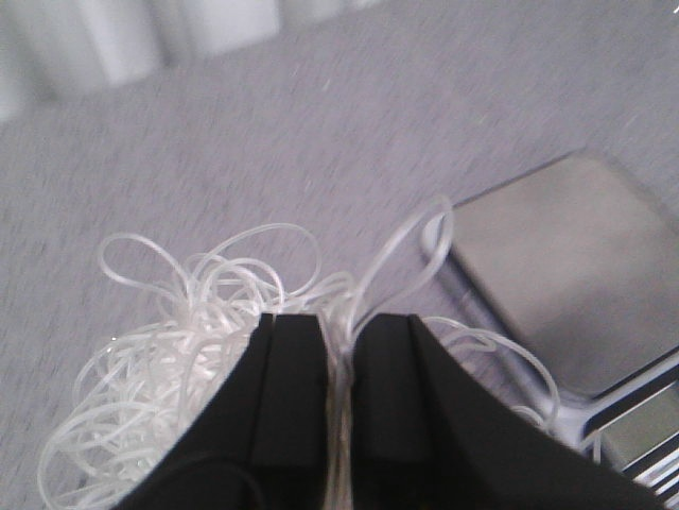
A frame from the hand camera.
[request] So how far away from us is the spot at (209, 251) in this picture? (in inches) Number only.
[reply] 15.4
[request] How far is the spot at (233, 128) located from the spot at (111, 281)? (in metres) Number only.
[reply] 0.175
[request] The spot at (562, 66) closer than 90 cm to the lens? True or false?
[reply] true
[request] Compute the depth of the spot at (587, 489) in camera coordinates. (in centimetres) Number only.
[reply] 6.1
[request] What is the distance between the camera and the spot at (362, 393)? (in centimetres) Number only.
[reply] 9.0
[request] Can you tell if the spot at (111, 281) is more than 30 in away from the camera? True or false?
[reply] false
